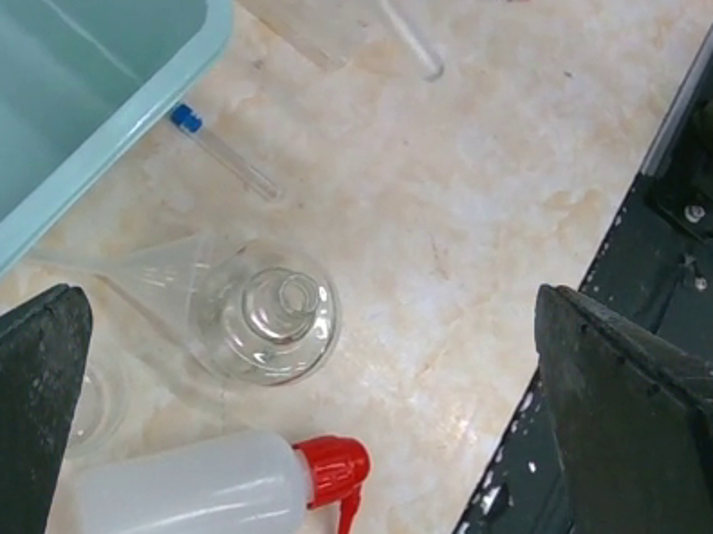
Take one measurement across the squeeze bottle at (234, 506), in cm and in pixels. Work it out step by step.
Physical size ≈ 14.3 cm
Opposite edges: (76, 526), (357, 492)
Apparent size = √((357 − 76)² + (526 − 492)²) = 283 px
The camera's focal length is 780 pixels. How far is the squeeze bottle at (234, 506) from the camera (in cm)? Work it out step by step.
Distance = focal length × physical size ÷ apparent size = 780 × 14.3 ÷ 283 = 39.4 cm
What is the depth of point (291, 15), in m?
0.527
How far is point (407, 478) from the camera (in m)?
0.455
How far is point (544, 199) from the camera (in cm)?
54.9
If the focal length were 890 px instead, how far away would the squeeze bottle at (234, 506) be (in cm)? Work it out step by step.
Distance = focal length × physical size ÷ apparent size = 890 × 14.3 ÷ 283 = 45.0 cm
